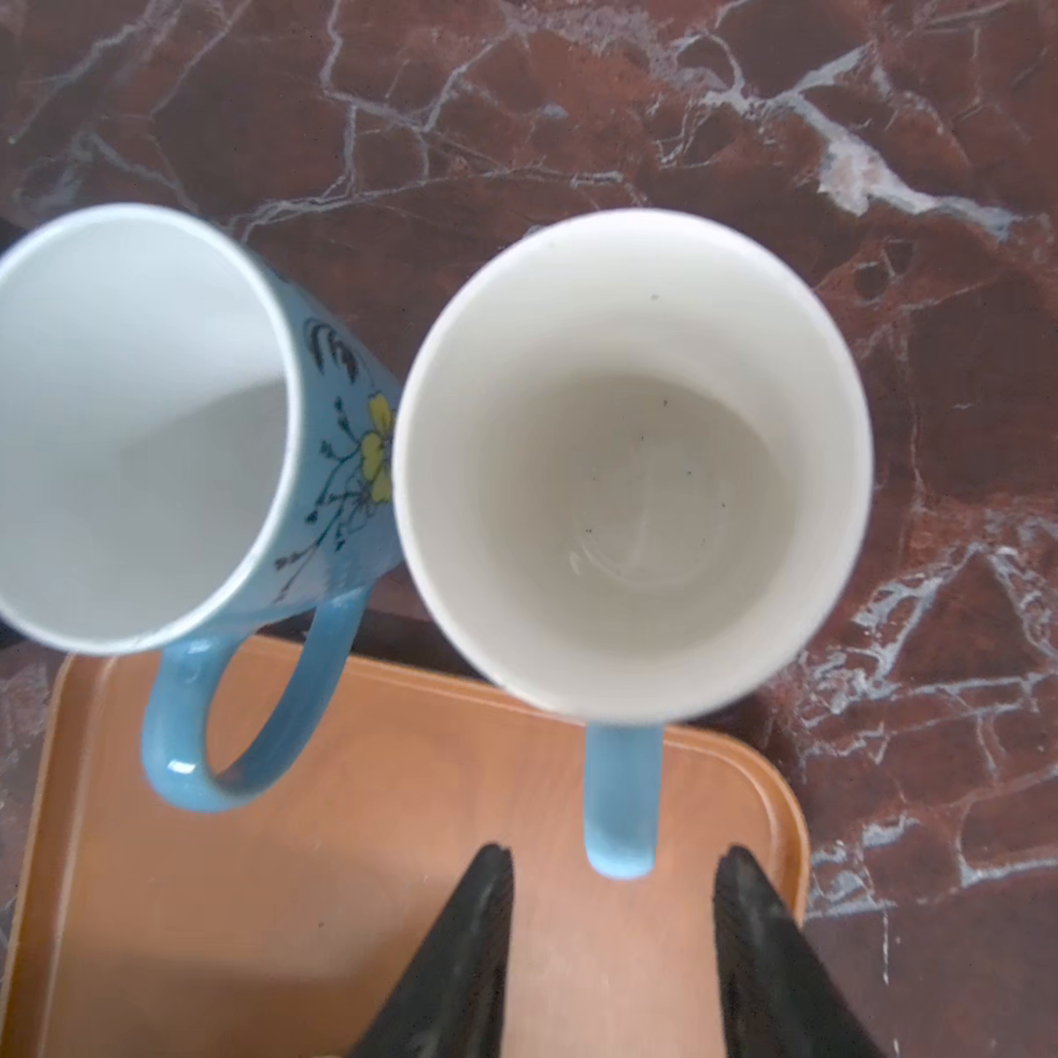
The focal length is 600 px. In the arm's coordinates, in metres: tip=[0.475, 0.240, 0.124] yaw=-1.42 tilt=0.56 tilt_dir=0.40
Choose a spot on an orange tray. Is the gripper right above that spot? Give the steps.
Orange tray: at (207, 935)
Spot straight below the gripper: (612, 830)
Gap right in the picture ≈ -0.161 m
Gap up in the picture ≈ -0.078 m
Picture right, in the arm's axes = (cos(yaw), sin(yaw)) = (cos(-1.42), sin(-1.42)) = (0.150, -0.989)
Picture up, in the arm's axes = (-sin(yaw), cos(yaw)) = (0.989, 0.150)
Move = gap right × picture right + gap up × picture up = -0.161 × (0.150, -0.989) + (-0.078) × (0.989, 0.150) = (-0.101, 0.148) m
Target = tip + move = (0.475, 0.240) + (-0.101, 0.148) = (0.374, 0.388) m
Length of the move = √((-0.101)² + 0.148²) = 0.179 m
Lined up (within 0.02 m)? 0.179 ≥ 0.02, so no
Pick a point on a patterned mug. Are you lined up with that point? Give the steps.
Patterned mug: at (160, 409)
Spot straight below the gripper: (612, 830)
Gap right in the picture ≈ -0.118 m
Gap up in the picture ≈ 0.085 m
Picture right, in the arm's axes = (cos(yaw), sin(yaw)) = (cos(-1.42), sin(-1.42)) = (0.150, -0.989)
Picture up, in the arm's axes = (-sin(yaw), cos(yaw)) = (0.989, 0.150)
Move = gap right × picture right + gap up × picture up = -0.118 × (0.150, -0.989) + 0.085 × (0.989, 0.150) = (0.066, 0.129) m
Target = tip + move = (0.475, 0.240) + (0.066, 0.129) = (0.541, 0.369) m
Length of the move = √(0.066² + 0.129²) = 0.145 m
Lined up (within 0.02 m)? 0.145 ≥ 0.02, so no
